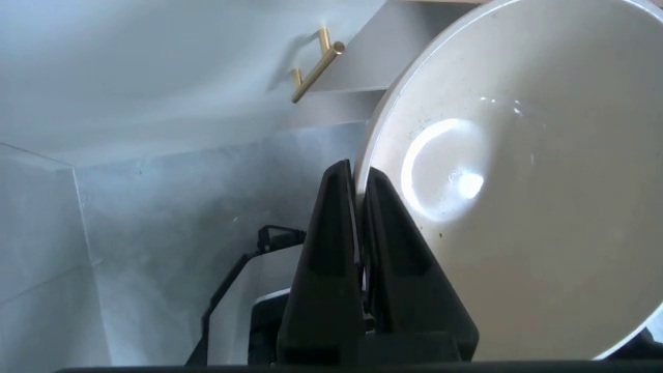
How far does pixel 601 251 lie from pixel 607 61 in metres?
0.093

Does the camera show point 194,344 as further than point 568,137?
Yes

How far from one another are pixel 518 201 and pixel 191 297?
0.871 metres

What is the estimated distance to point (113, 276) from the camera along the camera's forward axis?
793 mm

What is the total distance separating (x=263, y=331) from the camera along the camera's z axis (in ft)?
2.317

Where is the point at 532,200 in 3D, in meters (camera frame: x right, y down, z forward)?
(0.112, 0.005, 0.184)

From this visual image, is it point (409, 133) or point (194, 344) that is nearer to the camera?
point (409, 133)

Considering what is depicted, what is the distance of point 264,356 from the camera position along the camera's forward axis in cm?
69.4

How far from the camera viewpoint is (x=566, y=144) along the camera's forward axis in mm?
174

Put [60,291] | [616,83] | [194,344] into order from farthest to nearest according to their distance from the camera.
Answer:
[194,344] > [60,291] > [616,83]

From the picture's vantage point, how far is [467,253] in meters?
0.185

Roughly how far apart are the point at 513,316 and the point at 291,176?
822 millimetres

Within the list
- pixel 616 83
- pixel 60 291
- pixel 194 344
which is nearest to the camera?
pixel 616 83

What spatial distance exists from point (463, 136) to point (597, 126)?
0.063 m

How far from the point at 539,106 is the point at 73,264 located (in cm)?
82.9

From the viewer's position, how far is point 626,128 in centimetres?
15.8

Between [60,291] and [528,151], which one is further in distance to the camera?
[60,291]

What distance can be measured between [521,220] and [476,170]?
0.125ft

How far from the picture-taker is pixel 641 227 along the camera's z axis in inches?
6.34

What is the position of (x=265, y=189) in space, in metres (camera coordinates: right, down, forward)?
(-0.176, -0.008, 0.930)

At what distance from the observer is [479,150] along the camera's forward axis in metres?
0.182

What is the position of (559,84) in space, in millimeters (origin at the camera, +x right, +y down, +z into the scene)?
(110, -52, 160)

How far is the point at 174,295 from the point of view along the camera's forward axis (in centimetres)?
85.5
